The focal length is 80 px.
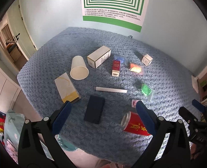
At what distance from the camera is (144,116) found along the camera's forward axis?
0.256 feet

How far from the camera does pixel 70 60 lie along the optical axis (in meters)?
0.351

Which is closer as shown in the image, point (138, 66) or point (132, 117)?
point (132, 117)

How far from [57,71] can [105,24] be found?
462mm

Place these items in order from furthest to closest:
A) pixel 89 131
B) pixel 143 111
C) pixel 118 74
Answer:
pixel 118 74
pixel 89 131
pixel 143 111

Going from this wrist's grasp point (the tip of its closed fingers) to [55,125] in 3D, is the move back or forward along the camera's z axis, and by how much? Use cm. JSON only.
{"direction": "back", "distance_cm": 6.9}

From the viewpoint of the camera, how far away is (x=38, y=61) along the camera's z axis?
0.361 meters

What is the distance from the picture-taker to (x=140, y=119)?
17.5 centimetres

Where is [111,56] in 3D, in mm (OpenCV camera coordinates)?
(33, -115, 365)

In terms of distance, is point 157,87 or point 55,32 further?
point 55,32

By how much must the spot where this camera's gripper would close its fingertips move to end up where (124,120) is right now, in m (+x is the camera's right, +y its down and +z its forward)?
(0.058, 0.076, 0.066)

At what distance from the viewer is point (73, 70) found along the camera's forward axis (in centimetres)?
25.5

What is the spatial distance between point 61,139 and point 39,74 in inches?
12.72

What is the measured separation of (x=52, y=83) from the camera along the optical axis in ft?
0.941

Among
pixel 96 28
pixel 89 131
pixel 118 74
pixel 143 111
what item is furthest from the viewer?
pixel 96 28

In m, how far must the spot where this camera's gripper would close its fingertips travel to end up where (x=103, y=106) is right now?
0.119

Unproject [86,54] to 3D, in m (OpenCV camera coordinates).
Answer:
(-0.086, -0.131, 0.371)

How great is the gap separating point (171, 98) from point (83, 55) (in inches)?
18.14

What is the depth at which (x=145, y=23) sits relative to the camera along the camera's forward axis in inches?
13.67

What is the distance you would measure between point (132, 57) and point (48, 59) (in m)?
0.460

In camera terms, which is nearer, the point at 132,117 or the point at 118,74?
the point at 132,117

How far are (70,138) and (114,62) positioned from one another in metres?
0.323

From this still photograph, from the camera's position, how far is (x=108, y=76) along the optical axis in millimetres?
308

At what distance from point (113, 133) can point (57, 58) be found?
422 mm

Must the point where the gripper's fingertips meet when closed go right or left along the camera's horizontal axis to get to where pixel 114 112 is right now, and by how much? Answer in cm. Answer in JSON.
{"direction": "right", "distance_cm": 3.6}

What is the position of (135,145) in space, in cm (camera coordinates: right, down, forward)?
(10.2, 20.9, 17.8)

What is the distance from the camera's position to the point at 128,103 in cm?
25.4
